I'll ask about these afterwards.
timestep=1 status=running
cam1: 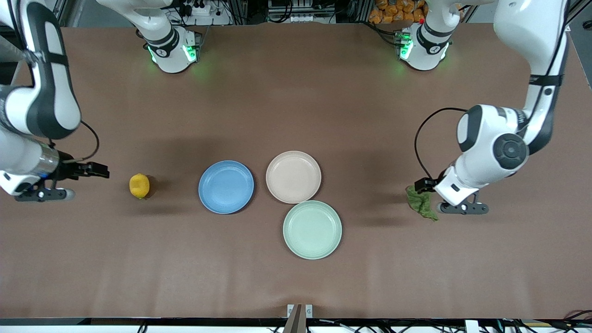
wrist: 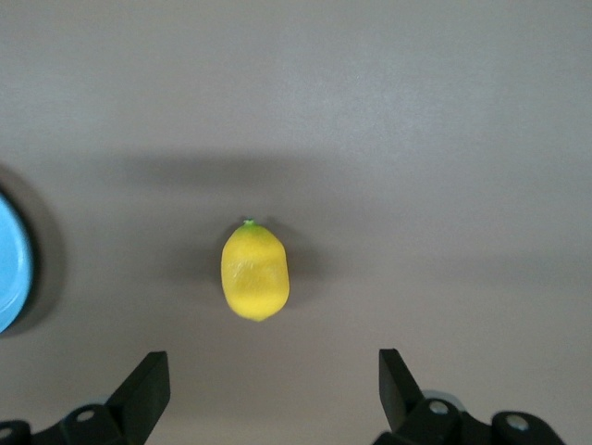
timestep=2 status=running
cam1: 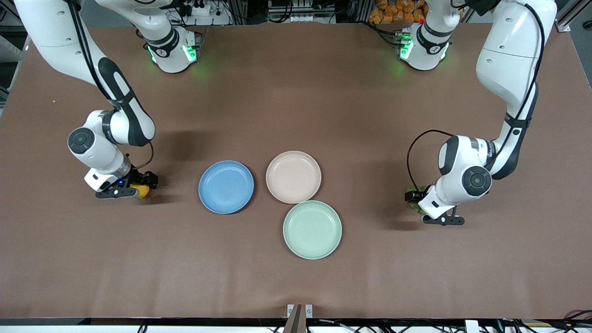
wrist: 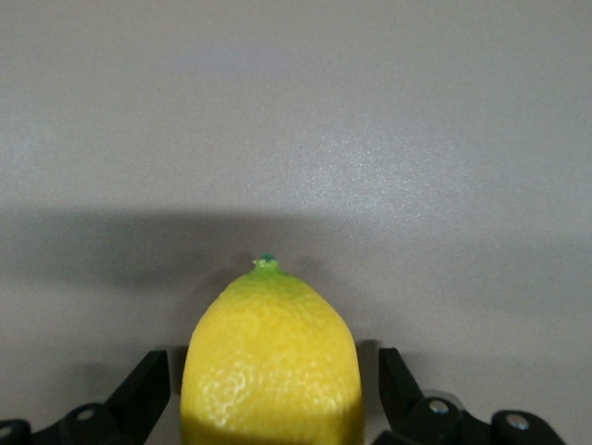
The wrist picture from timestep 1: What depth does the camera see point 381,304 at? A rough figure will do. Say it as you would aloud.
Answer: three hundred sixty-four millimetres
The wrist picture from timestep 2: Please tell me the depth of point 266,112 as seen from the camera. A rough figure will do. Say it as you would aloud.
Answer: one hundred forty-seven millimetres
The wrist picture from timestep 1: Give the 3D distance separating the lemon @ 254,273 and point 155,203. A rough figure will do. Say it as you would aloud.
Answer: one hundred twenty-five millimetres
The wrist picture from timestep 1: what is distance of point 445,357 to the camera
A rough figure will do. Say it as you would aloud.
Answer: three hundred seventy-six millimetres
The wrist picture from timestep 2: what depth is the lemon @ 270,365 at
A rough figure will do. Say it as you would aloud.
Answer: one hundred millimetres
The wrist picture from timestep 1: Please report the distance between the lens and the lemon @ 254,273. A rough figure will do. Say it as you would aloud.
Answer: three hundred three millimetres
